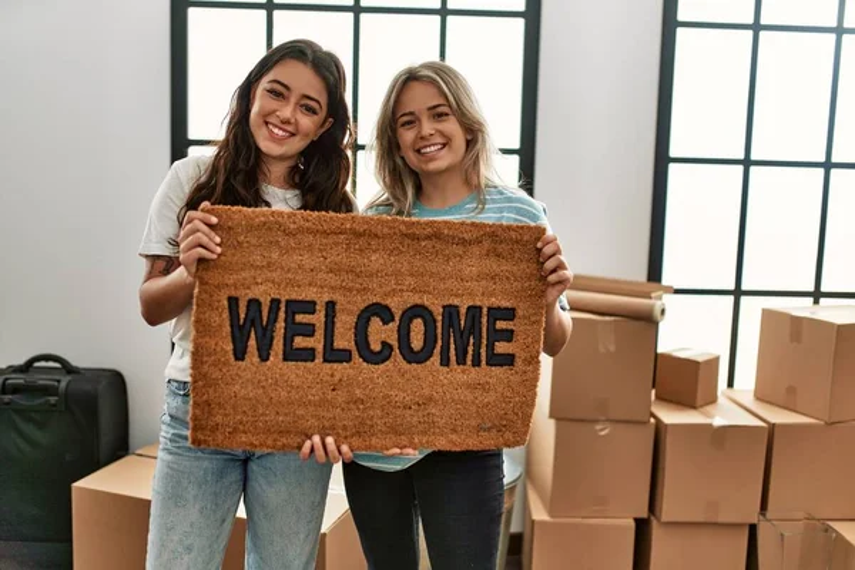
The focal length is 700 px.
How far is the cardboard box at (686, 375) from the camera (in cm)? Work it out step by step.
Edges: (654, 379), (718, 379)
Physical size: about 19.4 cm
Size in the image = 718 - 654 = 64 px
Depth = focal length * physical size / size in the image = 700 * 19.4 / 64 = 212.2 cm
